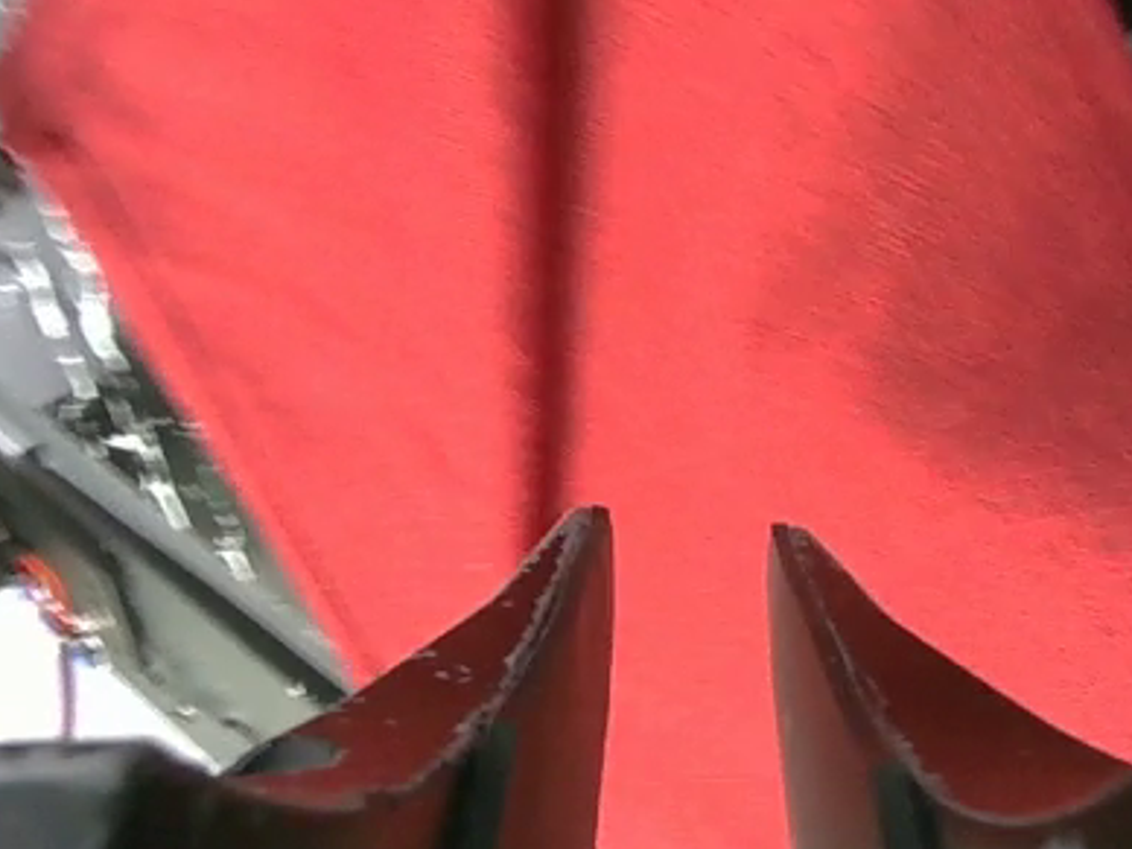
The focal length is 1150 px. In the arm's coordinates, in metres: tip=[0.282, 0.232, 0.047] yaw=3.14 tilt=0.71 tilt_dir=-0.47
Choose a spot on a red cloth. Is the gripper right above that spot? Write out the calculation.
Red cloth: pixel (617, 106)
Spot straight below the gripper: (838, 409)
Error right in the image ≈ -0.040 m
Error up in the image ≈ 0.041 m
Image right, in the arm's axes = (cos(yaw), sin(yaw)) = (cos(3.14), sin(3.14)) = (-1.000, 0.002)
Image up, in the arm's axes = (-sin(yaw), cos(yaw)) = (-0.002, -1.000)
Move = error right · image right + error up · image up = -0.040 · (-1.000, 0.002) + 0.041 · (-0.002, -1.000) = (0.040, -0.041) m
New position = tip + move = (0.282, 0.232) + (0.040, -0.041) = (0.322, 0.191) m
Length of the move = √(0.040² + (-0.041)²) = 0.057 m
Lined up (within 0.02 m)? 0.057 ≥ 0.02, so no
